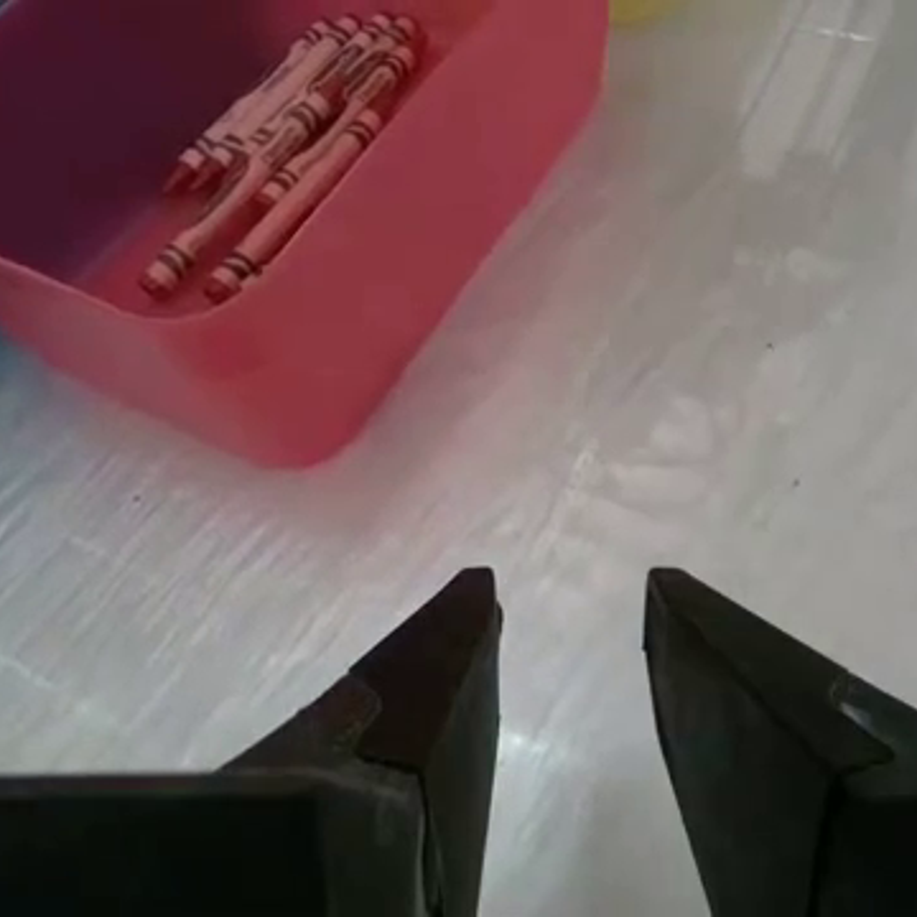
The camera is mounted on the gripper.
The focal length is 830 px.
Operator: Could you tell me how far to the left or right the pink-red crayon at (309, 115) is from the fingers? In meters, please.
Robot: 0.069 m left.
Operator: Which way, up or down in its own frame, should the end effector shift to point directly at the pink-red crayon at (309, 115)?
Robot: Up.
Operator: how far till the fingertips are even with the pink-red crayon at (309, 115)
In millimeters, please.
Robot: 187 mm.
